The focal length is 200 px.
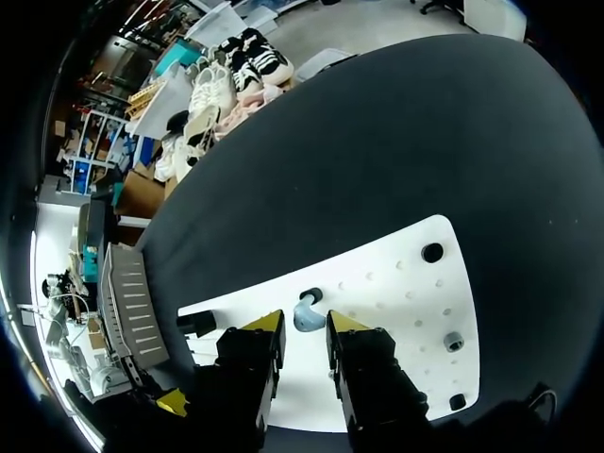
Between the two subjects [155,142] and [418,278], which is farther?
[155,142]

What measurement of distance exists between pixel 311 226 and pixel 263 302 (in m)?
0.071

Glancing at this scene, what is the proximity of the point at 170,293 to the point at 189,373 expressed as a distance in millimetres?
135

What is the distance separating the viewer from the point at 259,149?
0.173 metres

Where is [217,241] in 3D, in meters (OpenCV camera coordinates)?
(-0.090, 0.004, 0.189)

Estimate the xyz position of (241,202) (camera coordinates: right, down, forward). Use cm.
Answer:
(-6.1, -3.2, 17.7)

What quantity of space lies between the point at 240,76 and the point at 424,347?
76.0cm

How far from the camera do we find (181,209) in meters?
0.228

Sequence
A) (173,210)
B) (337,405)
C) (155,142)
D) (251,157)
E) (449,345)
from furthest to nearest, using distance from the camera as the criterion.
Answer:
(155,142) → (173,210) → (251,157) → (337,405) → (449,345)

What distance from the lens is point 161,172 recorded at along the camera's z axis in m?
0.666

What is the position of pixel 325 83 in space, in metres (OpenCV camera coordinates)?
(0.018, -0.146, 0.148)

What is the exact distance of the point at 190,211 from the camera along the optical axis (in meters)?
0.217

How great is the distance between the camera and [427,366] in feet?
0.309

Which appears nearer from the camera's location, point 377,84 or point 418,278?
point 418,278

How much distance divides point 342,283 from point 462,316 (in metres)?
0.085

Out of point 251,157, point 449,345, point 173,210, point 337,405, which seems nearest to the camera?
point 449,345

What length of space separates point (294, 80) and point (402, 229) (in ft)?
2.091

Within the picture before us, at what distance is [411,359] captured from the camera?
10.0 cm

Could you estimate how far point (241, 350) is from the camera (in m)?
0.068

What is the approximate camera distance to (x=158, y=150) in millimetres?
1289

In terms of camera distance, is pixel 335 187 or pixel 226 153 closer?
pixel 335 187

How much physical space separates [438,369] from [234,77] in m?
0.823

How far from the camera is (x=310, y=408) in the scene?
5.00 inches
